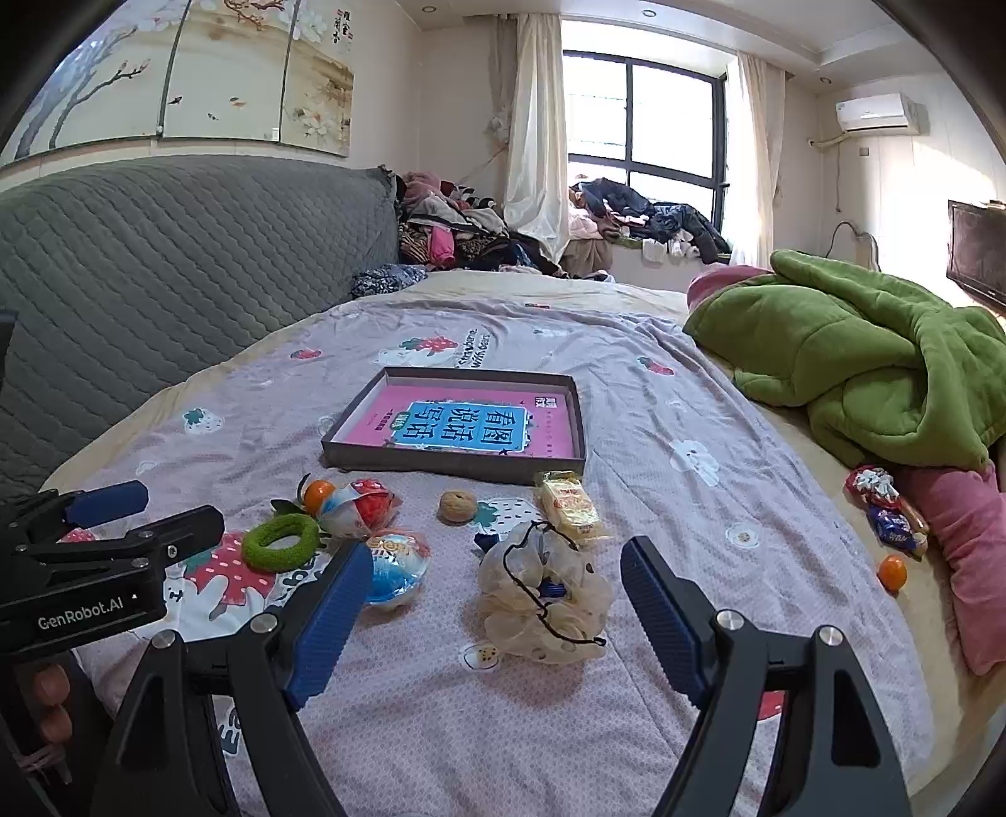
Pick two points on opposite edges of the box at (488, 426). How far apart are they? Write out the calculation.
Real size ≈ 31.7 cm
Opposite edges: (339, 417), (583, 432)
Size in the image = sqrt((583 - 339)^2 + (432 - 417)^2) = 244 px
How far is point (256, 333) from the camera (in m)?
0.886
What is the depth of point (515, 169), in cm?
215.3
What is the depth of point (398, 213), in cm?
173.2
